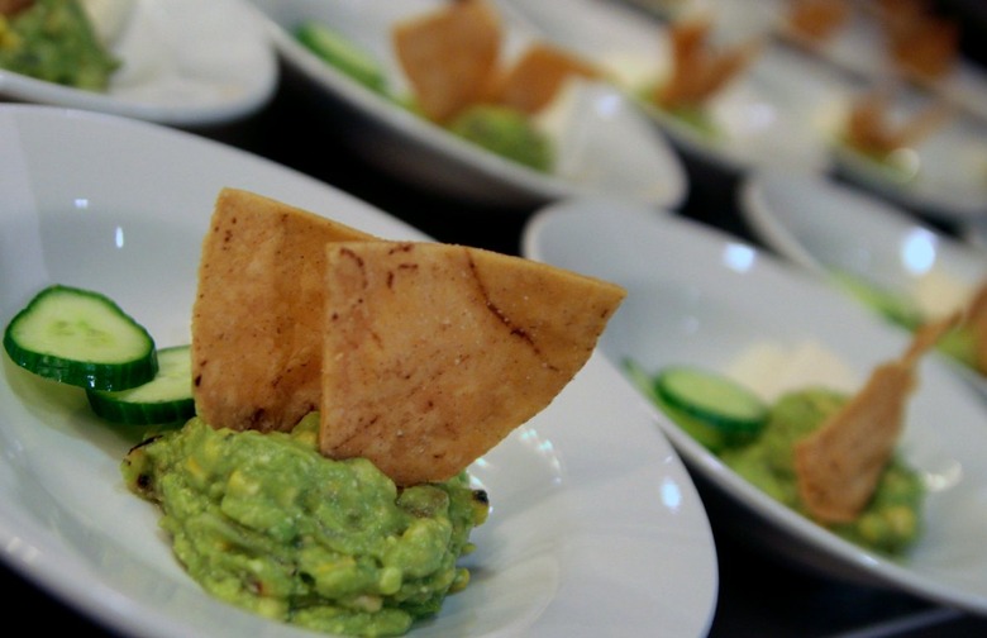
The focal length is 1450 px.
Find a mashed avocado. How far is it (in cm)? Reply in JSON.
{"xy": [781, 477], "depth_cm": 43.8}
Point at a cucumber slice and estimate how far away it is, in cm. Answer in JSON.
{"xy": [710, 405], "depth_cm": 45.7}
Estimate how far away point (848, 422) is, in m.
0.425
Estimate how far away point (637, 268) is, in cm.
49.8
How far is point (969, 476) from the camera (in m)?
0.477
